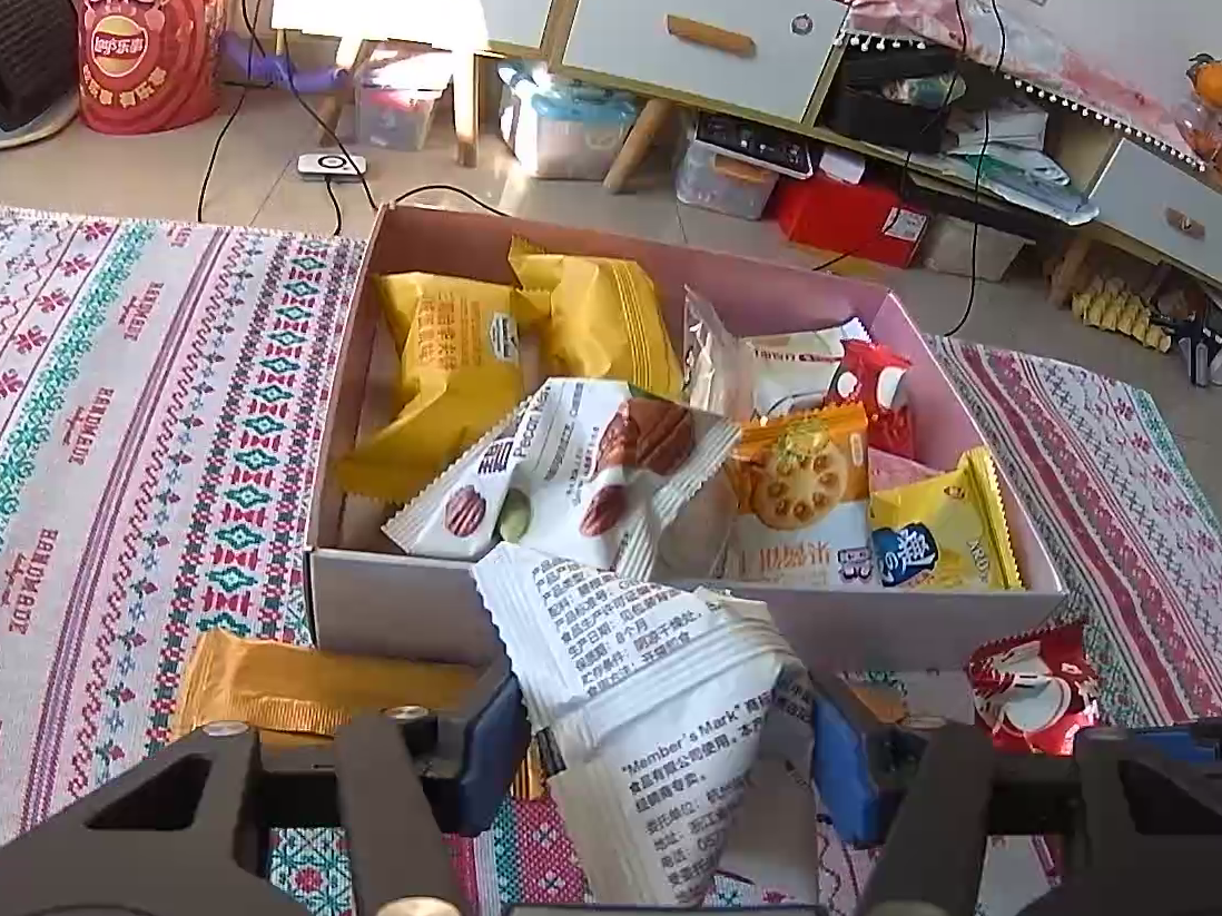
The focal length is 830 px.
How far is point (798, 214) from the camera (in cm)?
123.6
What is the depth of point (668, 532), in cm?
22.2
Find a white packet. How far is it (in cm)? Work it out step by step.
Location: (649, 689)
Edge pixels: (551, 741), (793, 655)
Size in the image = sqrt((793 - 551)^2 + (741 - 655)^2) = 257 px
Physical size ≈ 4.1 cm
Distance from the camera = focal length * physical size / size in the image = 830 * 4.1 / 257 = 13.2 cm
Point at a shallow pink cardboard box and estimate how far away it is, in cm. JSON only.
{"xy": [371, 599], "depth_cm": 20.9}
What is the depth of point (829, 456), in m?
0.26
